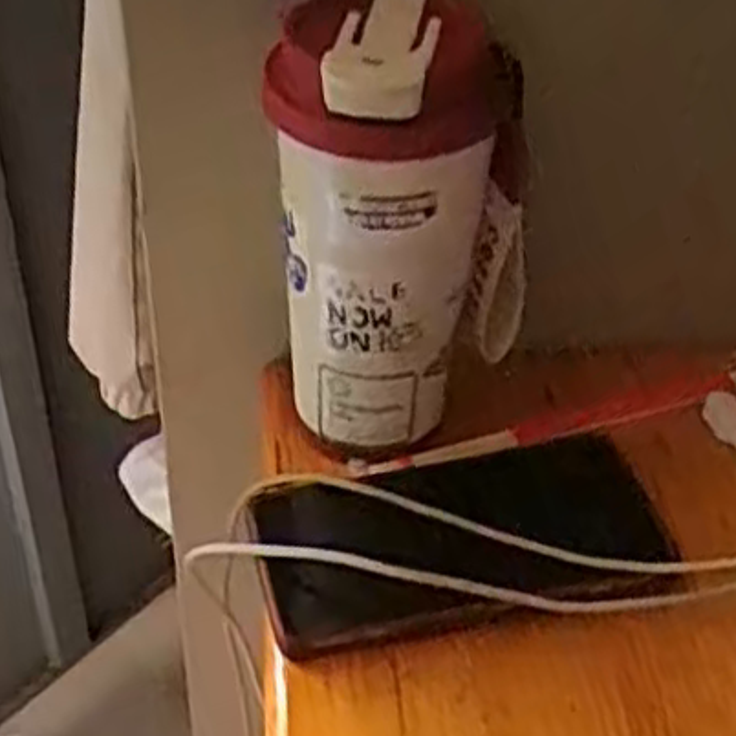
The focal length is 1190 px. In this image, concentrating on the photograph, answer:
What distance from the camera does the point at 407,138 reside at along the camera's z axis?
1.394 ft

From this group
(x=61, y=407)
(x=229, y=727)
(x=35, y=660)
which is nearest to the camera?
(x=61, y=407)

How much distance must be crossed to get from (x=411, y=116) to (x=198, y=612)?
39.70 inches

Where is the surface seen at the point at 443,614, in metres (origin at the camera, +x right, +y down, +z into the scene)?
(0.029, 0.094, 0.451)

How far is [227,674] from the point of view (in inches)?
51.07

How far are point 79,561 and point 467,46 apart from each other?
947mm

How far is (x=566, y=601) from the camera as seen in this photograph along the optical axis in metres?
0.458

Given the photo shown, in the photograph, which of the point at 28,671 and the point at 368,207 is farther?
the point at 28,671

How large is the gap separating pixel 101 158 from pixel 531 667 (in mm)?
416

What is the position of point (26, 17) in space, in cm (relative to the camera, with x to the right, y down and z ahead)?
(-13.6, -13.9, 48.0)

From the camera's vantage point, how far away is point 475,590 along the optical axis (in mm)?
458

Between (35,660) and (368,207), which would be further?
(35,660)

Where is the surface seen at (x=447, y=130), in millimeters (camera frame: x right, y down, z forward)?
(29, -85, 427)

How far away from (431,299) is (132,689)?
102.8 cm

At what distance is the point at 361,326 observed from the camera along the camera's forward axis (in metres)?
0.471

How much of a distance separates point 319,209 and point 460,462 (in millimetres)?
136

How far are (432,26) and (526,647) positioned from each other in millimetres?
232

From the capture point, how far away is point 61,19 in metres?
0.494

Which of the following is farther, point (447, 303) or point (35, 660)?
point (35, 660)

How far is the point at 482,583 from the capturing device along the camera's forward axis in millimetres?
459

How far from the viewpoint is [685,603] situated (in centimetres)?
46.0

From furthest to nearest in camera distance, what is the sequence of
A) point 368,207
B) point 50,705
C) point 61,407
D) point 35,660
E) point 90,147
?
1. point 50,705
2. point 35,660
3. point 61,407
4. point 90,147
5. point 368,207

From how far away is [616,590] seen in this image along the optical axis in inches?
18.18
